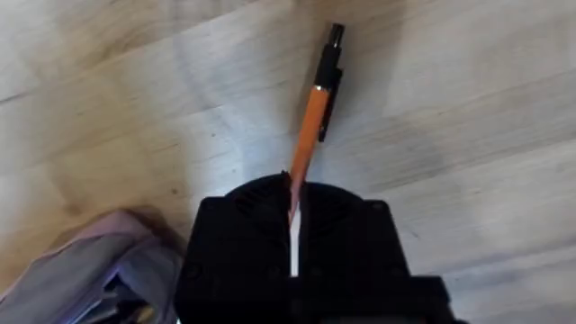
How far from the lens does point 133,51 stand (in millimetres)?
193

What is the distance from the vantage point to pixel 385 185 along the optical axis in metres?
0.228

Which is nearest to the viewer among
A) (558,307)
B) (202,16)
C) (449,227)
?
(202,16)

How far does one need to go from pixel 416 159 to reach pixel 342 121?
0.057 metres

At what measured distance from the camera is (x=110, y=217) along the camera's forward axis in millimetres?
238

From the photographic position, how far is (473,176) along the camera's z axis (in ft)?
0.731

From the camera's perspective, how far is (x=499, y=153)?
0.705 feet

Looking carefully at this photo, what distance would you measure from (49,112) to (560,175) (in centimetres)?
33.8

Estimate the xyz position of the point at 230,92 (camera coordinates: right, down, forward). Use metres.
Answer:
(-0.038, -0.040, 0.203)

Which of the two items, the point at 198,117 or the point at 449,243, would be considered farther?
the point at 449,243

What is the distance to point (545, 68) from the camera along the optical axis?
0.625 feet

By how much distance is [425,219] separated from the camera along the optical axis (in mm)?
239

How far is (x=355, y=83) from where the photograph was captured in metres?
0.198

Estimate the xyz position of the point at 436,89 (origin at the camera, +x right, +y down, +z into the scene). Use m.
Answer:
(0.087, -0.041, 0.198)

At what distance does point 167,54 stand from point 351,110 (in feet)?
0.377

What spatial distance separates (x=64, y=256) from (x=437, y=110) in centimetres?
26.0

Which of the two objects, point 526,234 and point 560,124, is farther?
point 526,234

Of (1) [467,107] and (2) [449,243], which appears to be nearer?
(1) [467,107]

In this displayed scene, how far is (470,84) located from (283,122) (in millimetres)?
115

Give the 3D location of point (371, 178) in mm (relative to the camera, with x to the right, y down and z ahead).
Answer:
(54, 15, 226)

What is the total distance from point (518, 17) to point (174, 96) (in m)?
0.202

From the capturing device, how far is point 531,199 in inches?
9.01

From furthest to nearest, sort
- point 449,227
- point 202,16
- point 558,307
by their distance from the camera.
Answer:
point 558,307, point 449,227, point 202,16
